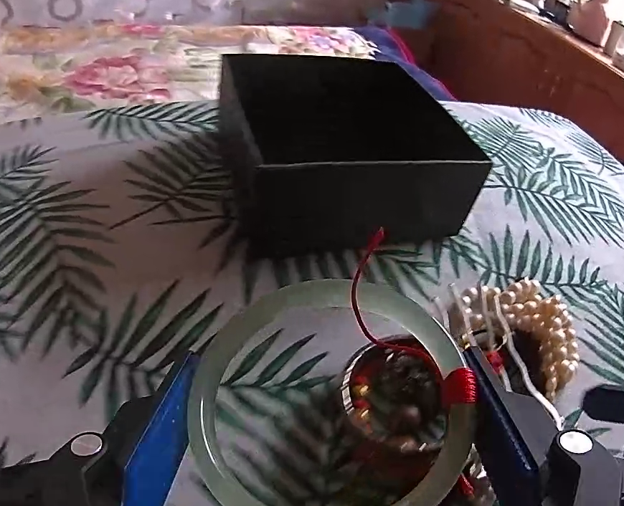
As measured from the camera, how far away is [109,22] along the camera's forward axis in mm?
1632

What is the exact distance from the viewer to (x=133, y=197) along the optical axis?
0.777ft

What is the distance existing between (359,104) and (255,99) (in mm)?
75

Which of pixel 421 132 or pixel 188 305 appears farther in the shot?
pixel 421 132

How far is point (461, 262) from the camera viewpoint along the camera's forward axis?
244 mm

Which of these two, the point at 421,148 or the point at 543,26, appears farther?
the point at 543,26

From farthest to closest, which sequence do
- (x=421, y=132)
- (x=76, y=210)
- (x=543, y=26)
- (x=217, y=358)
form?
(x=543, y=26) → (x=421, y=132) → (x=76, y=210) → (x=217, y=358)

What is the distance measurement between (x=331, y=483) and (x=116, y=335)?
108 mm

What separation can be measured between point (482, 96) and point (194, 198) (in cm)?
167.1

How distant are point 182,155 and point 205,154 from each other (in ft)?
0.050

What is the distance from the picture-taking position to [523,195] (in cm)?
30.9

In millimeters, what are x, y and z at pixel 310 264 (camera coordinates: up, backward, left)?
(-6, -224, 1)

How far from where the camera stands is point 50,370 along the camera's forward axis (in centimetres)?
15.7

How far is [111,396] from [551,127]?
479 millimetres

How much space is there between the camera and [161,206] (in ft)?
0.772

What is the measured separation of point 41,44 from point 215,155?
3.681 feet

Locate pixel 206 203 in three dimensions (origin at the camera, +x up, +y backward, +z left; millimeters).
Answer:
(28, -243, 60)

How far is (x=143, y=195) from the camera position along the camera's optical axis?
0.239 metres

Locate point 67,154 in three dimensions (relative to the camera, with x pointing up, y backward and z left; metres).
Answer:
(0.064, -0.254, 0.161)

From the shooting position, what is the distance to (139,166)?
0.256m

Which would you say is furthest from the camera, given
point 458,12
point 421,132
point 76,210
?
point 458,12

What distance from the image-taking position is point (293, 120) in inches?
11.52
